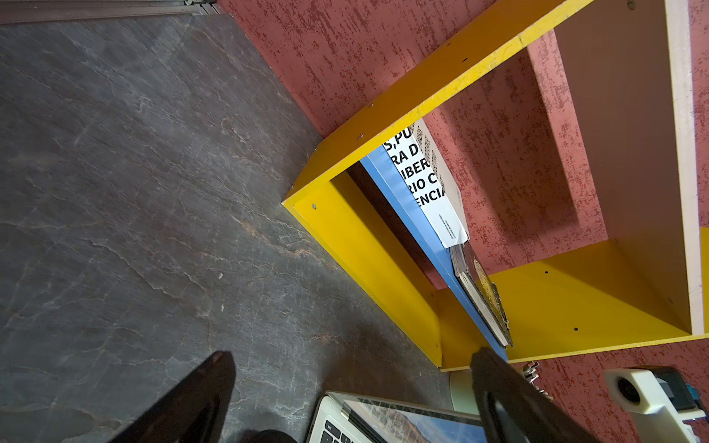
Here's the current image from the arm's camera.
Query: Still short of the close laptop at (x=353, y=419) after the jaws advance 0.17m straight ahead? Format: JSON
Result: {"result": false}
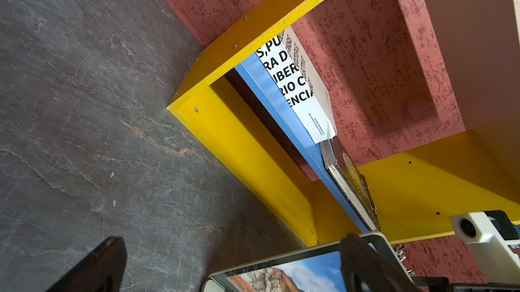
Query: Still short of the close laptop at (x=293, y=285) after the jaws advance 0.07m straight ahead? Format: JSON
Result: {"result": true}
